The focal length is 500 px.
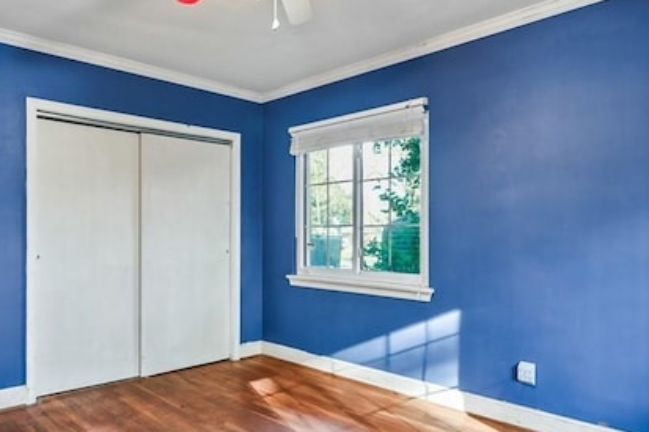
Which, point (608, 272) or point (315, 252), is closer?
point (608, 272)

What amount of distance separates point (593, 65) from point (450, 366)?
195 cm

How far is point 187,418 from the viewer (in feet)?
9.72

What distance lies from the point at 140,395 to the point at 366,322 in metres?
1.74

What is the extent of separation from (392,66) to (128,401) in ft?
9.88

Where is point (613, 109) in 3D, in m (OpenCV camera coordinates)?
(1.48, -0.55, 2.86)

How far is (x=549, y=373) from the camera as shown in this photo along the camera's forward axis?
3.01 meters

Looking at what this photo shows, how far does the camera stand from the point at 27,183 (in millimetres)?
3093

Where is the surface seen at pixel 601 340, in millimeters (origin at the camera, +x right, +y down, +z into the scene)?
(1443, 665, 2860)

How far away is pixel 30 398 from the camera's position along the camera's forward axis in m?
3.04

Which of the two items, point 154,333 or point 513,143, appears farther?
point 154,333

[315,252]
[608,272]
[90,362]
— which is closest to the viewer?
[608,272]

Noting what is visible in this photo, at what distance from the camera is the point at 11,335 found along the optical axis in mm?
2985

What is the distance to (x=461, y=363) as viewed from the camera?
3.34m

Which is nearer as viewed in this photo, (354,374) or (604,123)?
(604,123)

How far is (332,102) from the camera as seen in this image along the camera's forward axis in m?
4.14

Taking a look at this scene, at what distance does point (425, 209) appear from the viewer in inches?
140

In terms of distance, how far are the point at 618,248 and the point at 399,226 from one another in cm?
133

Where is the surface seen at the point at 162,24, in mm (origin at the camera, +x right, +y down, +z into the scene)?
(-1006, -1184, 3017)

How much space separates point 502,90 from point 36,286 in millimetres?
3252

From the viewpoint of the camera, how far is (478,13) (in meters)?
3.14

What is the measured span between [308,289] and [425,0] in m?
2.36

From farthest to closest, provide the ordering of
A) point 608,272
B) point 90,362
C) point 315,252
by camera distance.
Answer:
point 315,252
point 90,362
point 608,272
